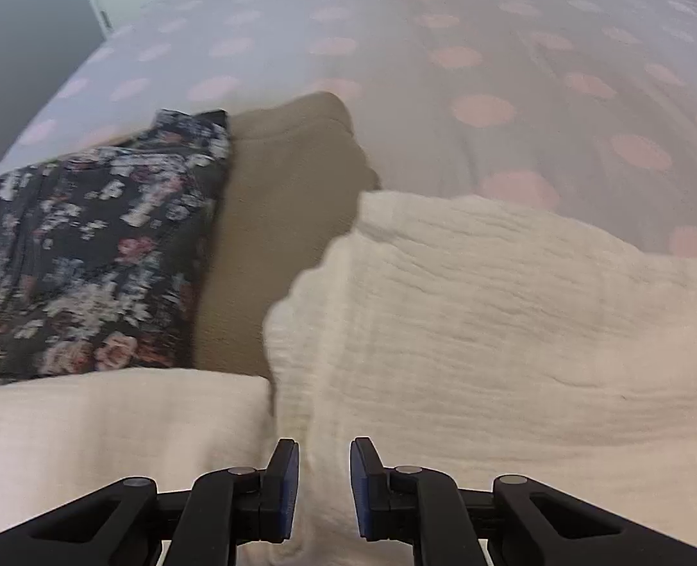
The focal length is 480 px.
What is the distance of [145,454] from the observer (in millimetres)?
155

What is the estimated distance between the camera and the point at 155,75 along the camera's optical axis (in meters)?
0.640

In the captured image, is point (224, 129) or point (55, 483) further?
point (224, 129)

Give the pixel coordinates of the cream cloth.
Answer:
(517, 325)

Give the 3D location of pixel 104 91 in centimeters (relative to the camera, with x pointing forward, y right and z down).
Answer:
(64.6, -38.0, -31.5)

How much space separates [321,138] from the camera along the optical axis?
0.347 m

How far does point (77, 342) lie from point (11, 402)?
6.4 centimetres

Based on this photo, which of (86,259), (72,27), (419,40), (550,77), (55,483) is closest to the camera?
(55,483)

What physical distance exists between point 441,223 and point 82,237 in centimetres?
21.3

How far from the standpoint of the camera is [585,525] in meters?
0.074

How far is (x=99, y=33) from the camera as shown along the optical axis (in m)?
1.653

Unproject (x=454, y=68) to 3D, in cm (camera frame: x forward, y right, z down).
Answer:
(53.0, 12.8, -26.2)

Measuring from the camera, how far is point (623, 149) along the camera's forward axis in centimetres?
41.4

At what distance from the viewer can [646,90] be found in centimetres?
49.2

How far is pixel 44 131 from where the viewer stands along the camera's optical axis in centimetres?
60.9

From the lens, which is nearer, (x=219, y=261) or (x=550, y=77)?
(x=219, y=261)

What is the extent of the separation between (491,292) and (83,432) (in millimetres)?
196

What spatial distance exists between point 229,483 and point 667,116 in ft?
1.958
